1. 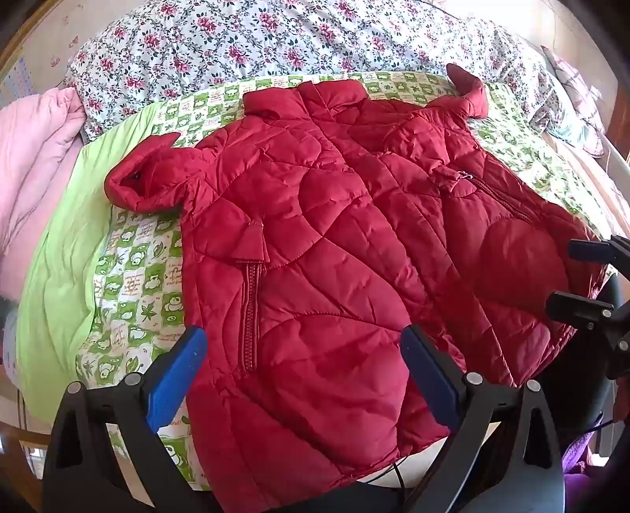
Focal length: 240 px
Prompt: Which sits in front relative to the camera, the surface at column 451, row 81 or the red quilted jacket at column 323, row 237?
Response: red quilted jacket at column 323, row 237

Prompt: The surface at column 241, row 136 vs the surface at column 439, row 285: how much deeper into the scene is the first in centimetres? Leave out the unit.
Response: 19.1

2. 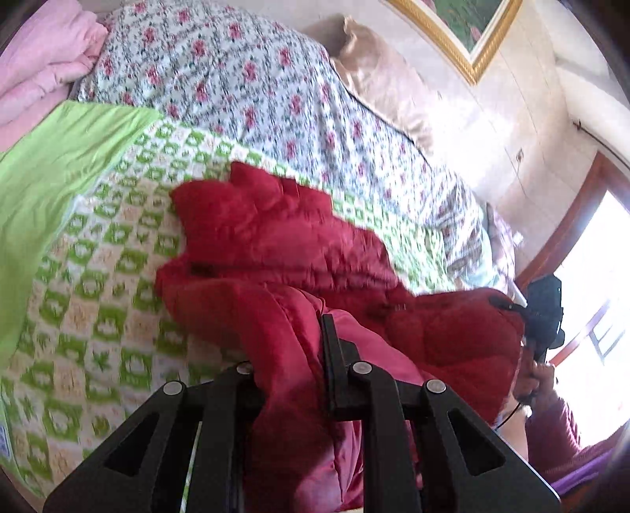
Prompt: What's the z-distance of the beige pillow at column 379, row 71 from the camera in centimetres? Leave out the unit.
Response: 51.9

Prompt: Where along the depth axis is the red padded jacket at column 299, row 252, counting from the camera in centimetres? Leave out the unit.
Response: 34.3

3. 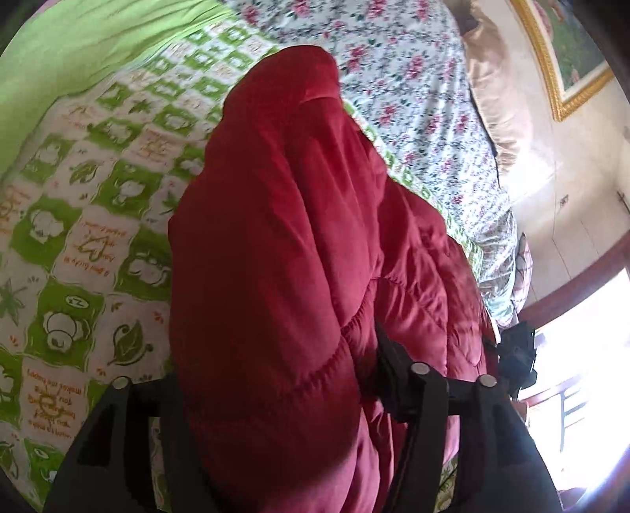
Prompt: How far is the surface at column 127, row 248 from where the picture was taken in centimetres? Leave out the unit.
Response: 11.6

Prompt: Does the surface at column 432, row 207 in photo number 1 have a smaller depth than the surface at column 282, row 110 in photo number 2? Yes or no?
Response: yes

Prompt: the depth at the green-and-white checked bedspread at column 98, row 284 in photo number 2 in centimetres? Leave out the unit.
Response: 22.3

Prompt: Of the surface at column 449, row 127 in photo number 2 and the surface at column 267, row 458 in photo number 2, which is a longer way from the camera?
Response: surface at column 449, row 127 in photo number 2

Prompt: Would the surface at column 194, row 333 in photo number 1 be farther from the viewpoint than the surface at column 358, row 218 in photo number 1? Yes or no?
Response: no

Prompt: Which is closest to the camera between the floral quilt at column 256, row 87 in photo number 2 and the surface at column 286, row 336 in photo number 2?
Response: surface at column 286, row 336 in photo number 2

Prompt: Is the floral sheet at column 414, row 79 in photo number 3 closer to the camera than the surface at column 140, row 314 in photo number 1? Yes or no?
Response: no

